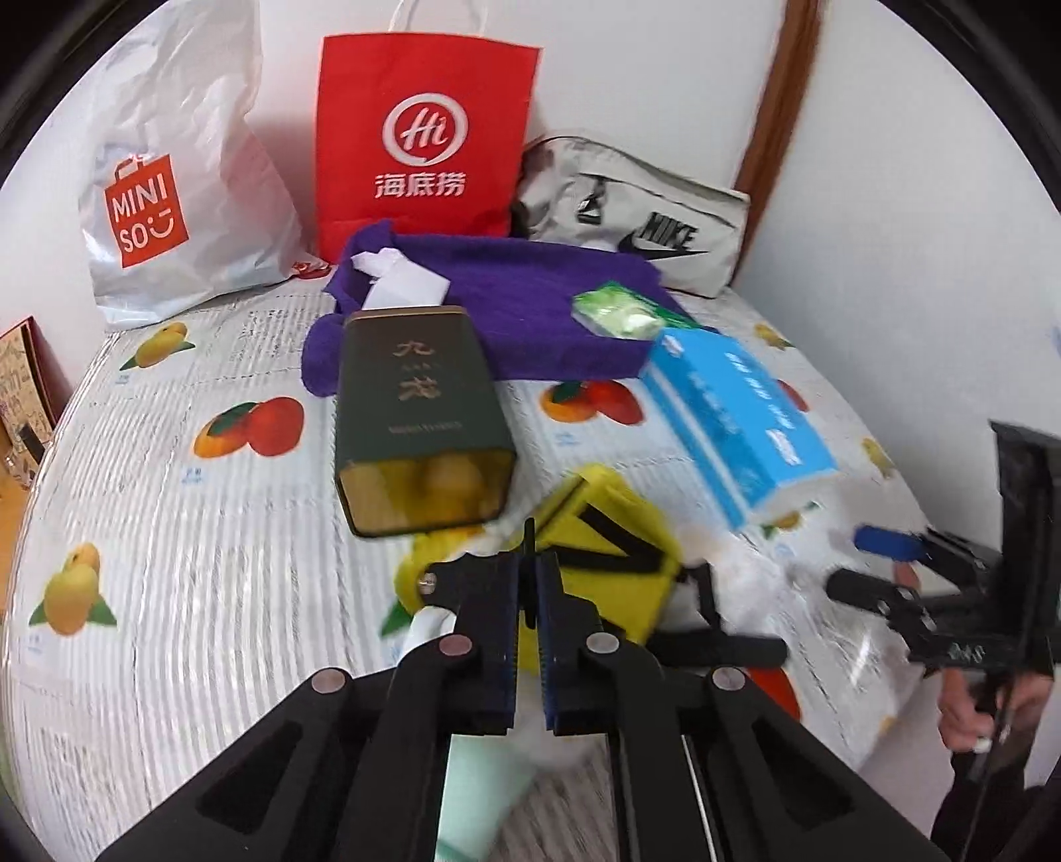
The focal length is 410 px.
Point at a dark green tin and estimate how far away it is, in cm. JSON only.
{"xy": [418, 412], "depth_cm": 17.5}
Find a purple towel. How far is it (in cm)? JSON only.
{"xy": [531, 299], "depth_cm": 38.8}
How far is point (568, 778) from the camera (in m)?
0.137
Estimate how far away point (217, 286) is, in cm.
28.5
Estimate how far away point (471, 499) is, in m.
0.196
